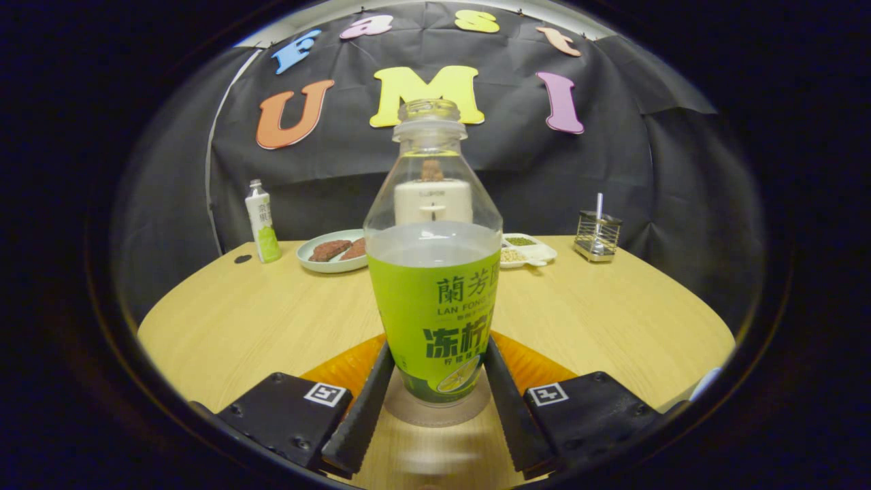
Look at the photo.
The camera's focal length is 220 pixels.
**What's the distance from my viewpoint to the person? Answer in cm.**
No person in view, so I can't say.

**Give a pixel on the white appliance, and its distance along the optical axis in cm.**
(432,197), 7.8 cm

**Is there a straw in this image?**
yes

